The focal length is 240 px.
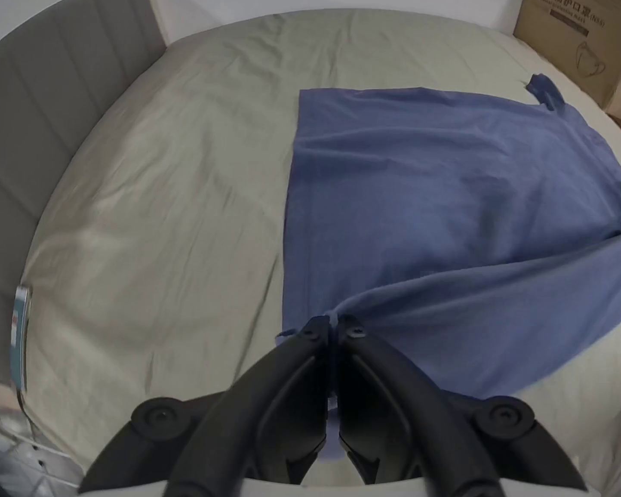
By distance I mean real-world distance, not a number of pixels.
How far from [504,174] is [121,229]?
443mm

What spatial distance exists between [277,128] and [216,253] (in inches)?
6.57

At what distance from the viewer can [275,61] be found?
1.196 ft

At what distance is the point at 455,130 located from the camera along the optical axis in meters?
0.244

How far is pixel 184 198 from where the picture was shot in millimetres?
239

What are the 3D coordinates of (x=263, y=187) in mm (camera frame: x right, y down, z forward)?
(-47, -59, 232)

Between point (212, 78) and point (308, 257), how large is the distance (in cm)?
41.0

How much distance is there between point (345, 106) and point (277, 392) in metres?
0.315

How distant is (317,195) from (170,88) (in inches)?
17.37

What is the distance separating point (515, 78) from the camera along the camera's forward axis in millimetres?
313

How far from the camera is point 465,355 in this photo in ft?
0.459

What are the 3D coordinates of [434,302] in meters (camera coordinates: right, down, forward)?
(0.086, 0.040, 0.156)

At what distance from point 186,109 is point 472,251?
1.427 feet

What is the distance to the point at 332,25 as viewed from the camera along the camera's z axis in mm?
459

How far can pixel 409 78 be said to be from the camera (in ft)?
0.998

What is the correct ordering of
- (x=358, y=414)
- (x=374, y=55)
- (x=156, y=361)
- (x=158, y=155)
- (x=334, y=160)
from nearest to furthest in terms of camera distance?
1. (x=358, y=414)
2. (x=156, y=361)
3. (x=334, y=160)
4. (x=158, y=155)
5. (x=374, y=55)

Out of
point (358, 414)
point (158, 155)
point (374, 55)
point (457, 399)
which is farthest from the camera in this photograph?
point (374, 55)

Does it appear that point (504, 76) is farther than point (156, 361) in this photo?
Yes

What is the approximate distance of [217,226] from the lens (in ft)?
0.715

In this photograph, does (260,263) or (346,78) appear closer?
(260,263)

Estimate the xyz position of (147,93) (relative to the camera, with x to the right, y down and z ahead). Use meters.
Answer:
(-0.382, -0.331, 0.399)

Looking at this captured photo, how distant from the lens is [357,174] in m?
0.224

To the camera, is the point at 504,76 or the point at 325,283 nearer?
the point at 325,283
